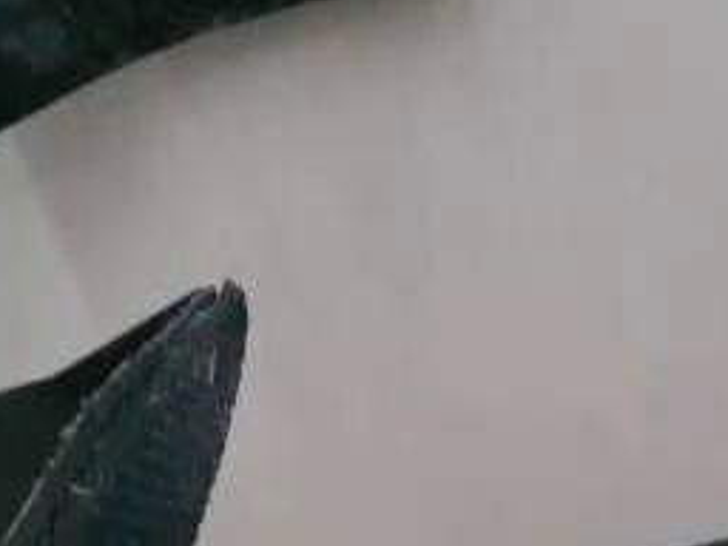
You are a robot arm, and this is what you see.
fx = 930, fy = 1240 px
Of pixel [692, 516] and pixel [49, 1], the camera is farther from pixel [692, 516].
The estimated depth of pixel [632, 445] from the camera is 62.2 centimeters.
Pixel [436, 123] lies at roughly 55.7 centimeters from the camera.
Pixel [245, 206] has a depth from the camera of 59.7 centimeters.
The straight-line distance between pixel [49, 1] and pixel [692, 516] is 48.0 centimeters.
